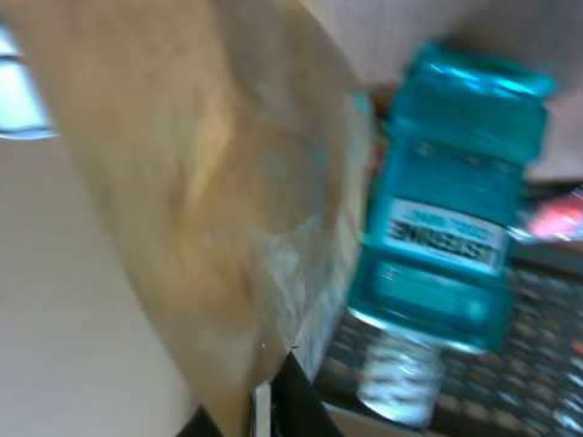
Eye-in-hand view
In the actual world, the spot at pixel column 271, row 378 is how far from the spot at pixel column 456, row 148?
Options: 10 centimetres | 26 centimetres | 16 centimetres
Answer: 16 centimetres
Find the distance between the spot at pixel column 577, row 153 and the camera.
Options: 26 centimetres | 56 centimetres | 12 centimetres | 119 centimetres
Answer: 26 centimetres
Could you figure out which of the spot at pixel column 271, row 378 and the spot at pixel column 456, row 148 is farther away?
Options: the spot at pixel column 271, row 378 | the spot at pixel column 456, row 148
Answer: the spot at pixel column 456, row 148
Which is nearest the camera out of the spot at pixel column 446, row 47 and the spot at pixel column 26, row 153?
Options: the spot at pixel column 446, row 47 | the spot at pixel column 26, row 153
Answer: the spot at pixel column 446, row 47
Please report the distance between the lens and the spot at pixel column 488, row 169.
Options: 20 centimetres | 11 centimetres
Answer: 20 centimetres
